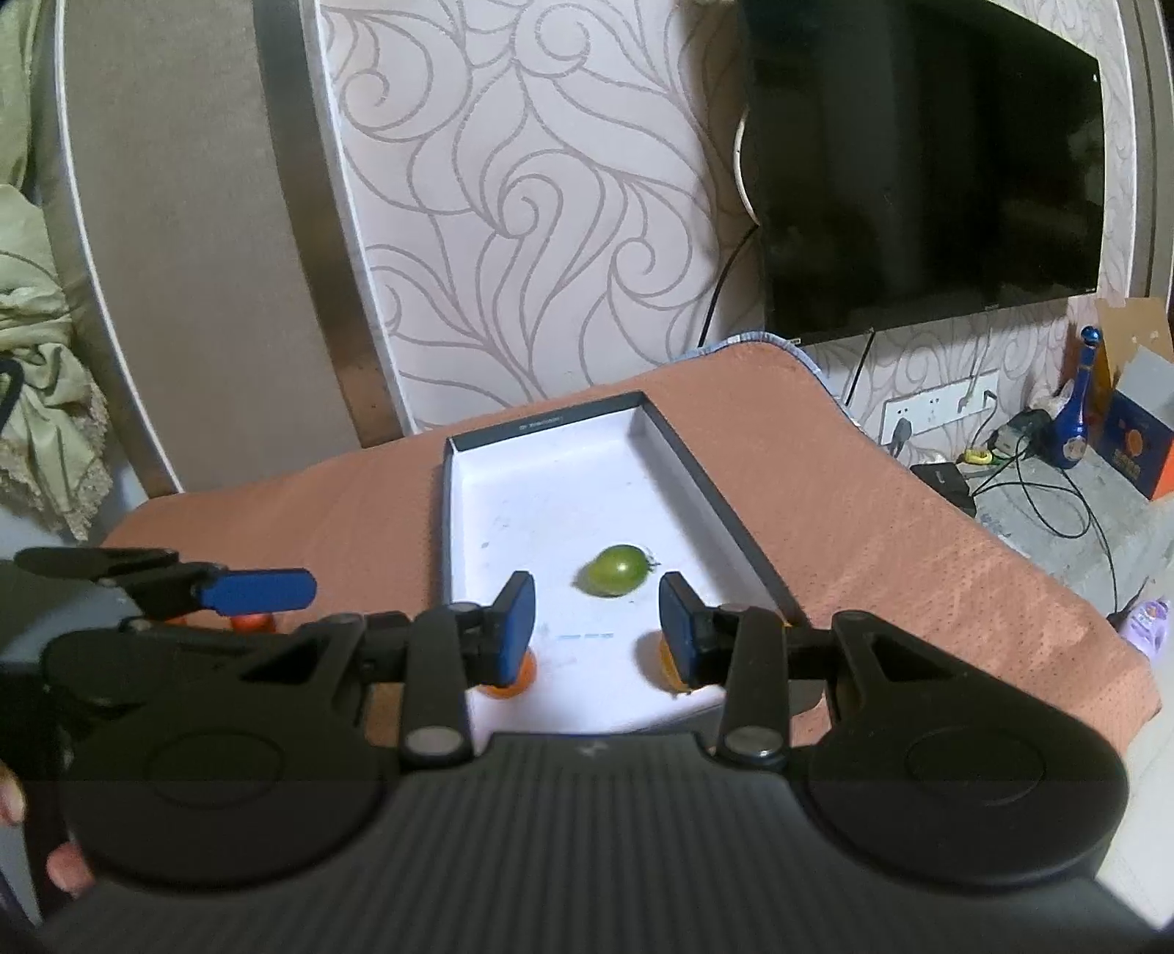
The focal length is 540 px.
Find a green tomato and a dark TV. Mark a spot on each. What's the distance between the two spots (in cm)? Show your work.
Green tomato: at (621, 568), depth ~ 30.7 cm
Dark TV: at (927, 144), depth ~ 54.6 cm
Gap in the image plane ~ 64.8 cm
Depth gap = 54.6 - 30.7 = 23.9 cm
Distance = sqrt(gap in the image plane**2 + depth gap**2) = sqrt(64.8**2 + 23.9**2) = 69.1 cm
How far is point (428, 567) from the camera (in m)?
0.37
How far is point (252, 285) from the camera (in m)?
0.48
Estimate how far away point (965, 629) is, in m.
0.24
